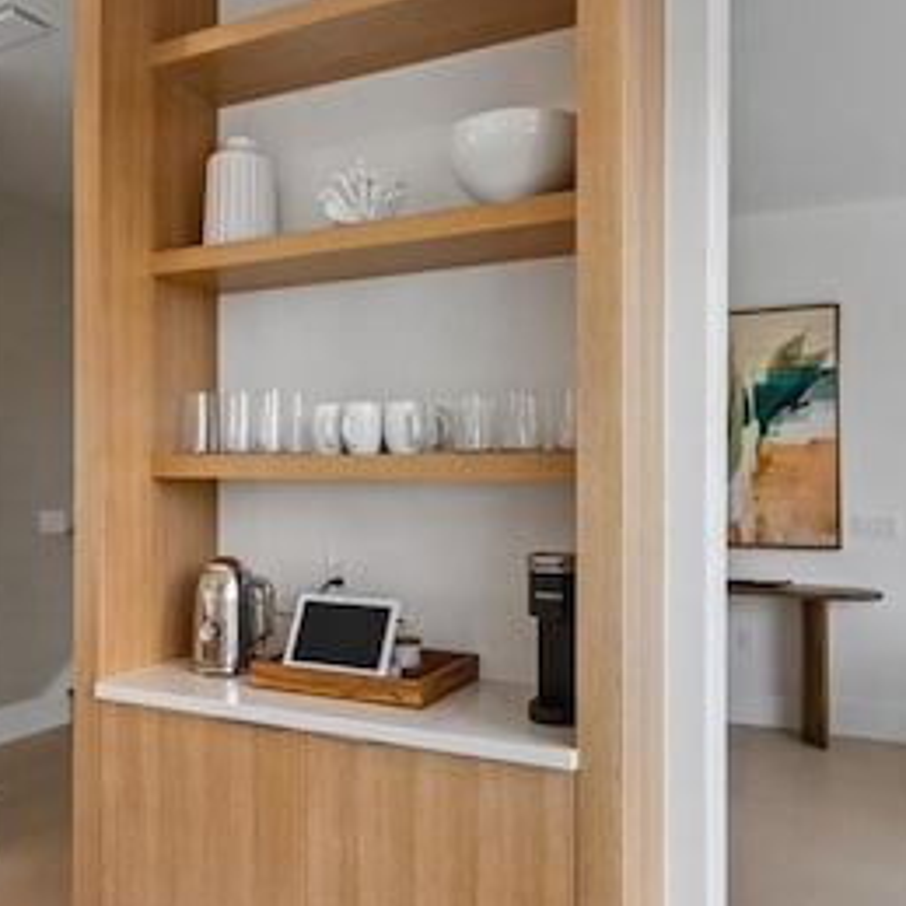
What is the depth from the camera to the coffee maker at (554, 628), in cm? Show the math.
Edges: (551, 551), (551, 726)
Real size across the line of sight ~ 29.6 cm
Size in pixels = 726 - 551 = 175 px
Focal length ~ 970 px
Distance from the camera = focal length * real size / size in pixels = 970 * 29.6 / 175 = 164.1 cm
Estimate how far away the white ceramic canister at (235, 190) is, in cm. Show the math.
Edges: (237, 135), (237, 242)
Real size across the line of sight ~ 22.3 cm
Size in pixels = 242 - 135 = 107 px
Distance from the camera = focal length * real size / size in pixels = 970 * 22.3 / 107 = 202.2 cm
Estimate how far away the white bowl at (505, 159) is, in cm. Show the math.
Edges: (448, 154), (575, 154)
Real size across the line of sight ~ 22.5 cm
Size in pixels = 575 - 448 = 127 px
Distance from the camera = focal length * real size / size in pixels = 970 * 22.5 / 127 = 171.9 cm
